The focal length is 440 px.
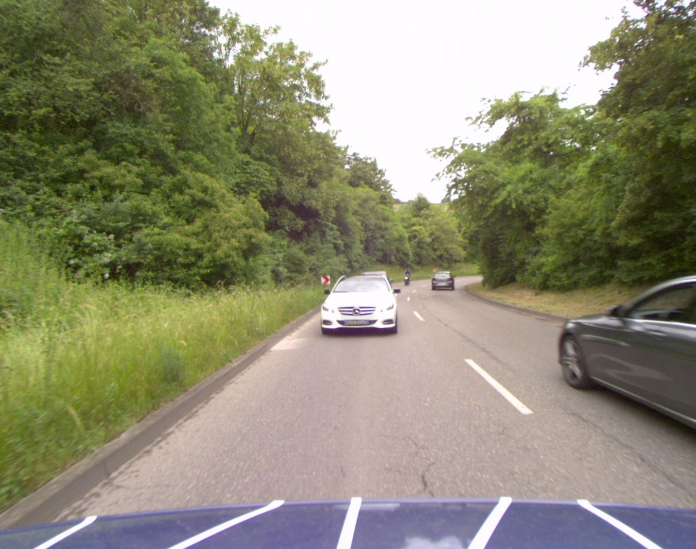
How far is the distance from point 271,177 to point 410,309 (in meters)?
10.1

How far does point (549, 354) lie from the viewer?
8.26 metres

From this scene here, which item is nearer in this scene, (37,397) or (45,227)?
(37,397)

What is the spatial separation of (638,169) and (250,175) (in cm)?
1603

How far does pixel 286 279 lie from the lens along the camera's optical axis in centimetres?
2284

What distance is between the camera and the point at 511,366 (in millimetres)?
7355

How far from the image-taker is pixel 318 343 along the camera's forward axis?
10.3m

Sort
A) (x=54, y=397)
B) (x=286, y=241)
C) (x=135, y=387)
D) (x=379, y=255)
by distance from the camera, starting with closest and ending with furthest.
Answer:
(x=54, y=397)
(x=135, y=387)
(x=286, y=241)
(x=379, y=255)

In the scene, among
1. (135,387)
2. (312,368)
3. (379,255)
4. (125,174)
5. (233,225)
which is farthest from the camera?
(379,255)

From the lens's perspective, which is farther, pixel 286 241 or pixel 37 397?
pixel 286 241

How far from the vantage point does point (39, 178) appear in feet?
37.3

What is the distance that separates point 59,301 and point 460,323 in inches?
399

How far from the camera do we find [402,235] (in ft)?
193

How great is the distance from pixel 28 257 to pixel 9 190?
118 inches

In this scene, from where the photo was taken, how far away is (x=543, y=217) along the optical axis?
20.7 meters

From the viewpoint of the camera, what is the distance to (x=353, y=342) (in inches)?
407

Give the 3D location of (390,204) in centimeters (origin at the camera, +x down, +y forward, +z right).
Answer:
(-943, 5958, 570)

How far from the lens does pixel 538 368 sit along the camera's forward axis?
23.9 ft

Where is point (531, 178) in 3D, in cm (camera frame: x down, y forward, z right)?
(-449, 2055, 862)

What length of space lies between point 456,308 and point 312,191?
12.0 metres

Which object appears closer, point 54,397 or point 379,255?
point 54,397

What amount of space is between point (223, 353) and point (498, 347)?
557 centimetres

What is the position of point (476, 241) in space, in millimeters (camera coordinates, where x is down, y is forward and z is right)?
(-2392, 32173, 9395)
